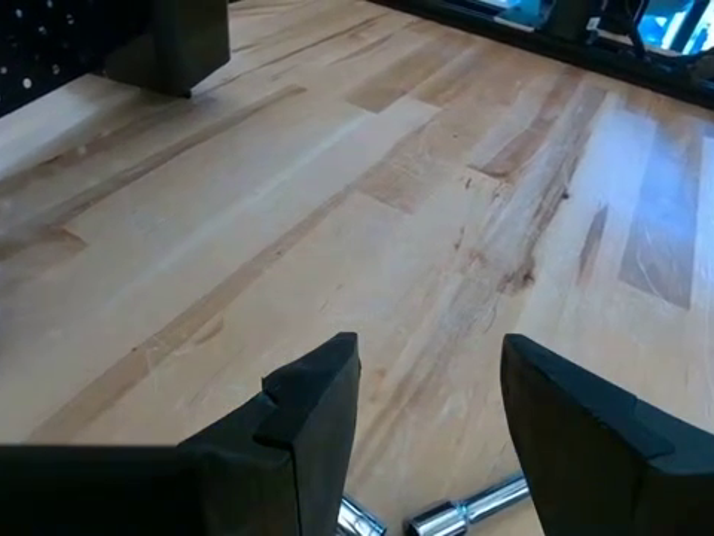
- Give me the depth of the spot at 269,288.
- ~25.7 cm
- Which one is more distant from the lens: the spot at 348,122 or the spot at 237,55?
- the spot at 237,55
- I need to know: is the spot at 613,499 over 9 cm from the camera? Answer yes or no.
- no
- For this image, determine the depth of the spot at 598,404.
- ~7.0 cm
